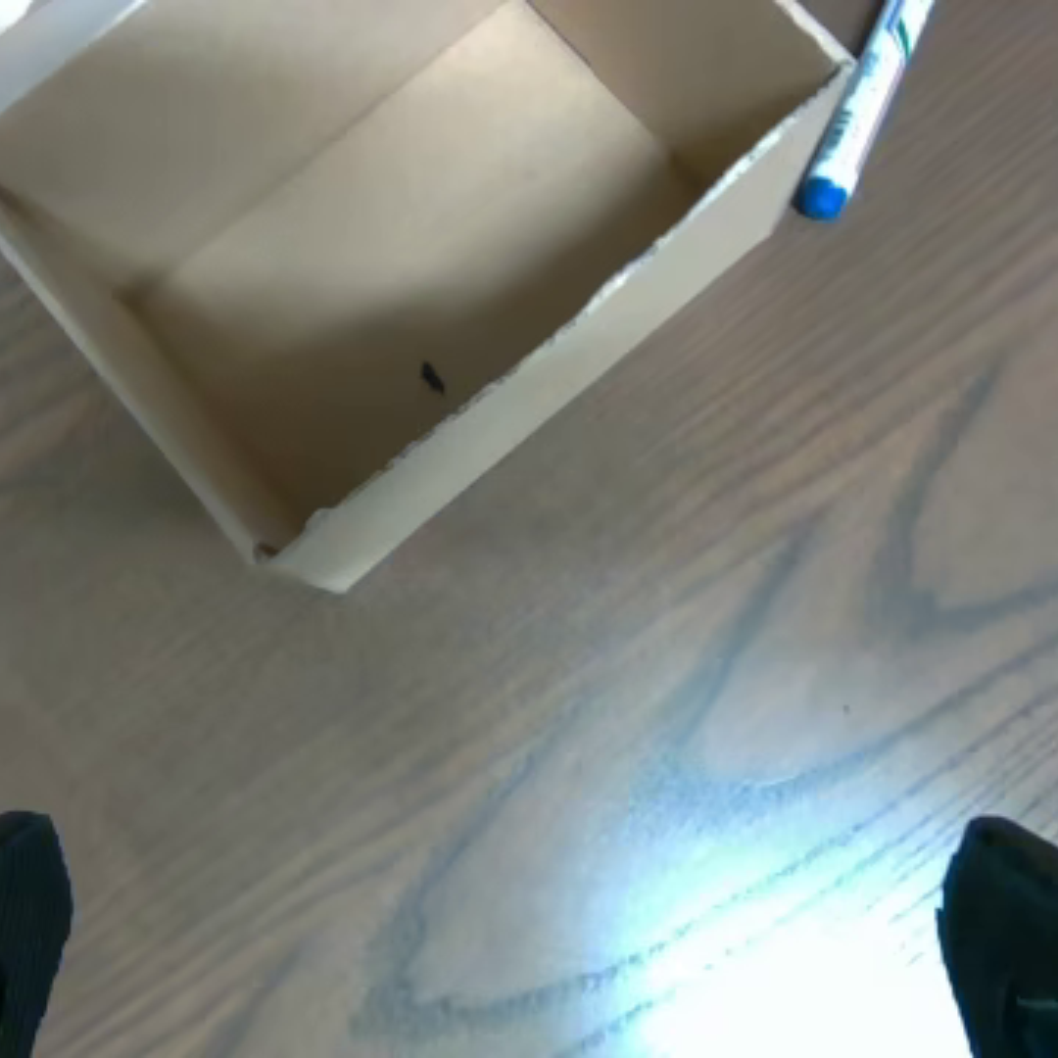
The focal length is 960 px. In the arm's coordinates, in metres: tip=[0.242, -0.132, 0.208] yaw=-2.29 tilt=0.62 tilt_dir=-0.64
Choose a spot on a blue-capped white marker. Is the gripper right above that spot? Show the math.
Blue-capped white marker: pixel (850, 136)
Going straight down, the gripper lands at: (524, 744)
Error right in the image ≈ 0.108 m
Error up in the image ≈ 0.201 m
Image right, in the arm's axes = (cos(yaw), sin(yaw)) = (cos(-2.29), sin(-2.29)) = (-0.659, -0.752)
Image up, in the arm's axes = (-sin(yaw), cos(yaw)) = (0.752, -0.659)
Move = error right * image right + error up * image up = 0.108 * (-0.659, -0.752) + 0.201 * (0.752, -0.659) = (0.080, -0.214) m
Target = tip + move = (0.242, -0.132) + (0.080, -0.214) = (0.322, -0.346) m
Length of the move = sqrt(0.080^2 + (-0.214)^2) = 0.228 m
Lined up (within 0.02 m)? 0.228 >= 0.02, so no
